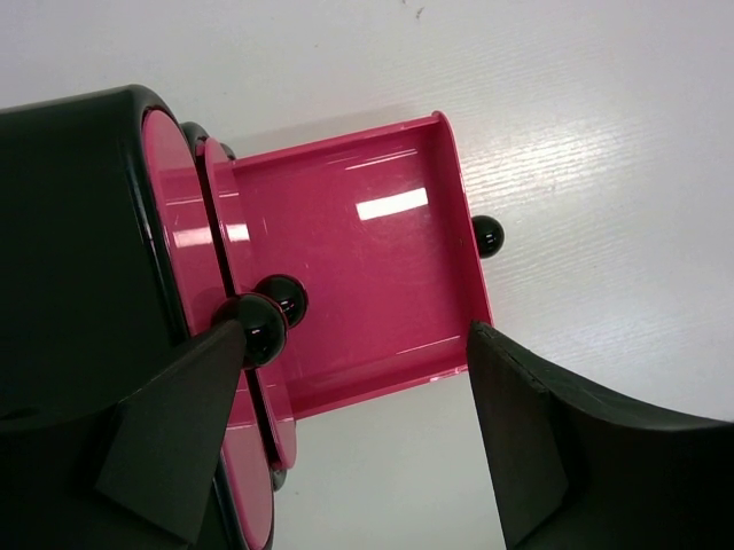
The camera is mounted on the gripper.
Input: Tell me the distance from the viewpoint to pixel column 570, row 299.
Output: 0.348 m
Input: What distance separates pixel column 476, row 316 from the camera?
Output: 0.323 m
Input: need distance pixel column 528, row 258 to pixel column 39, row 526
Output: 0.329 m
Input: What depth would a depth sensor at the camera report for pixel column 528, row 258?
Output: 0.343 m
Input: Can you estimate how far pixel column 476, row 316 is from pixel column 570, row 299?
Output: 0.084 m
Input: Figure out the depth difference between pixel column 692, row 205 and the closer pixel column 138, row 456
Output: 0.263 m
